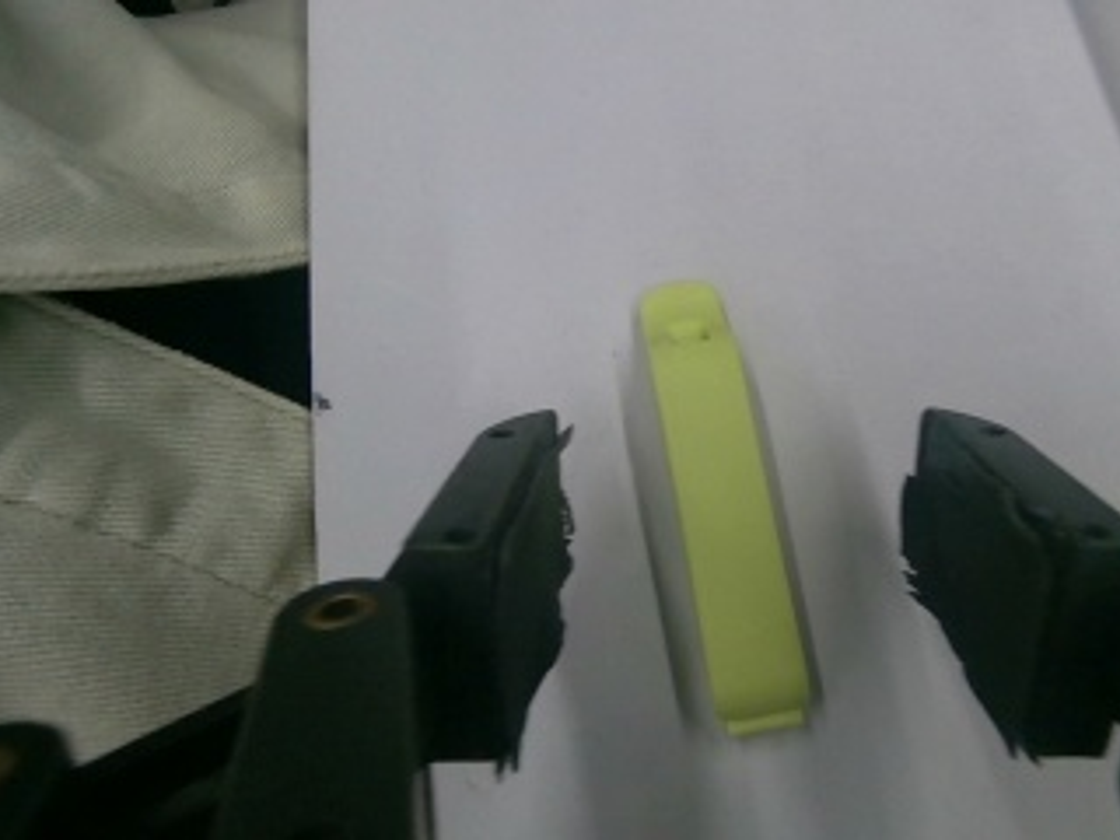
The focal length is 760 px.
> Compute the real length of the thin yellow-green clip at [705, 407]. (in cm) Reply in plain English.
6.7 centimetres.
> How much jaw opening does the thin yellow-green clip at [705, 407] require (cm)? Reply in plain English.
Around 1.3 centimetres, I'd say.
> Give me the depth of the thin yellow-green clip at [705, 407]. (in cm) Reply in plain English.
Close to 11.0 centimetres.
